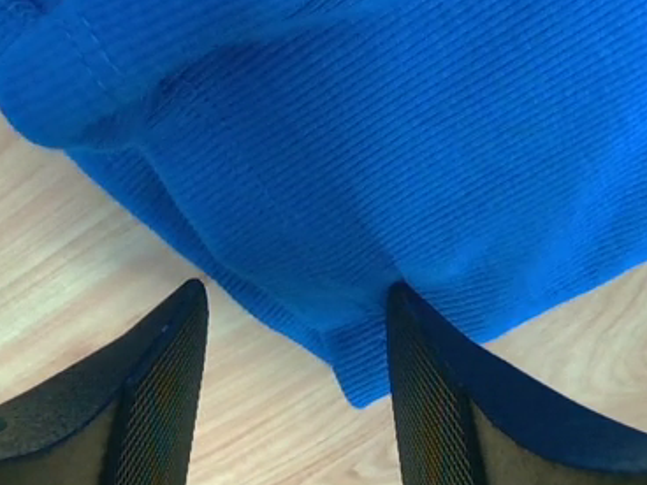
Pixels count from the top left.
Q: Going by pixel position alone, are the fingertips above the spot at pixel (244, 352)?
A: Yes.
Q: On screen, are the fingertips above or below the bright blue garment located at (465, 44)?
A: Below.
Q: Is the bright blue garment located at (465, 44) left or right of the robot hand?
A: Right.
